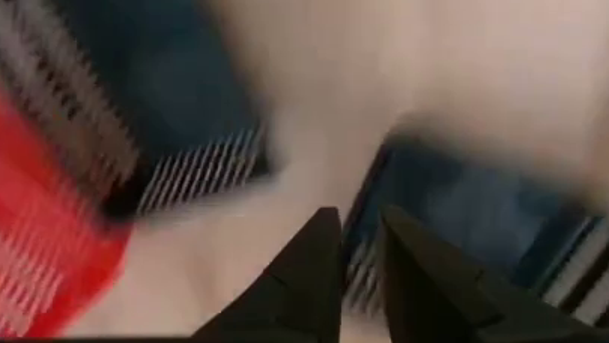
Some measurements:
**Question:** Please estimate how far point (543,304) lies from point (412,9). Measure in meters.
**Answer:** The distance is about 0.204 meters.

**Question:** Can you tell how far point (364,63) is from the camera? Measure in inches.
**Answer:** Close to 10.2 inches.

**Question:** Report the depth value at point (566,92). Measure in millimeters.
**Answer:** Looks like 249 millimeters.

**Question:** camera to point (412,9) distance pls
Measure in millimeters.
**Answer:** The camera is 243 millimeters from point (412,9).

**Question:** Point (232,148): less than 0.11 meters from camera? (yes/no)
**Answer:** no

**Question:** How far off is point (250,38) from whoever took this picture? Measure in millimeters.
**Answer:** I'd estimate 261 millimeters.

